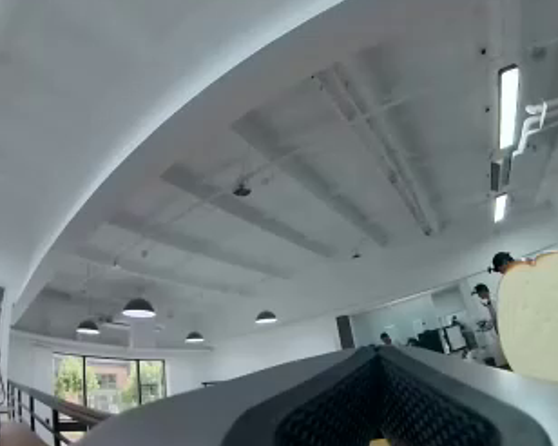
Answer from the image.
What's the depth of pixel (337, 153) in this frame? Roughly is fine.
12 feet
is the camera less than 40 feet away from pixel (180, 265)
yes
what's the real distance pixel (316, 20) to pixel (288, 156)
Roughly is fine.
8 feet
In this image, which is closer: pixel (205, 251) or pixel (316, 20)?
pixel (316, 20)
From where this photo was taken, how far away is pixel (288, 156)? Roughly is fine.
11 feet
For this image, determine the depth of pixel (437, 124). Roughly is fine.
9 feet
